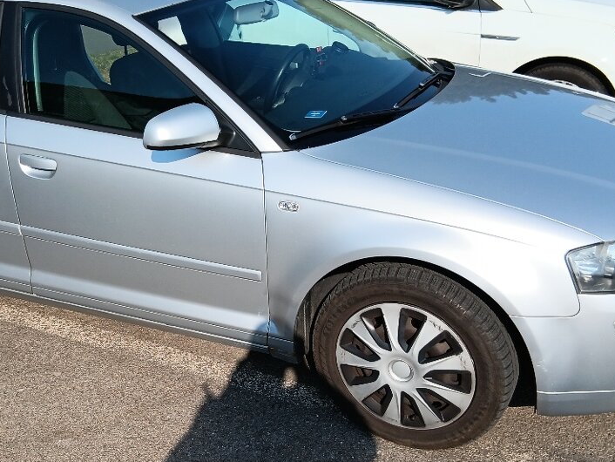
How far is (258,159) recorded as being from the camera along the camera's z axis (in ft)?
11.1

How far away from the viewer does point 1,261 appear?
4083 millimetres

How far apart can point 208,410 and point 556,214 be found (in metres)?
1.57

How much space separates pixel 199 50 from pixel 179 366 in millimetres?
1381

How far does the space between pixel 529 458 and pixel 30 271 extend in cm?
224

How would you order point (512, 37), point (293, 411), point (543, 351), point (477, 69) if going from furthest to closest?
point (512, 37)
point (477, 69)
point (293, 411)
point (543, 351)

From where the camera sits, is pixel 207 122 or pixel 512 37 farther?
pixel 512 37

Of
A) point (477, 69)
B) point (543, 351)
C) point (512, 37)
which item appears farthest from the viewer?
point (512, 37)

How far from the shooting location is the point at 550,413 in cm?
324

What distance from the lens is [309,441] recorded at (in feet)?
11.3

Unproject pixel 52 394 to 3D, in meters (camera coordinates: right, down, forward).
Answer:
(-1.09, 0.70, 3.84)

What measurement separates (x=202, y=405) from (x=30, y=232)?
1070 mm

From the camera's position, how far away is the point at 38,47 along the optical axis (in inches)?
154

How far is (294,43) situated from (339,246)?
123 cm

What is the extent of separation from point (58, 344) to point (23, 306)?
0.55 metres

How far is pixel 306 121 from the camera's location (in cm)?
356

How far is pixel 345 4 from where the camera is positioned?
6942mm

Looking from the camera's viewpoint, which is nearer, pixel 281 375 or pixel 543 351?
pixel 543 351

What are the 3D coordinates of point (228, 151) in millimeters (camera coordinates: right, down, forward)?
(-297, -299, 3433)

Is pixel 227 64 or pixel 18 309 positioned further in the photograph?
pixel 18 309

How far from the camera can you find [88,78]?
3806mm

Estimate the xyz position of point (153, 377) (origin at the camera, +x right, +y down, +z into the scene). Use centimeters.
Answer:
(-67, 64, 395)

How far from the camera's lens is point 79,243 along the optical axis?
3.81 m
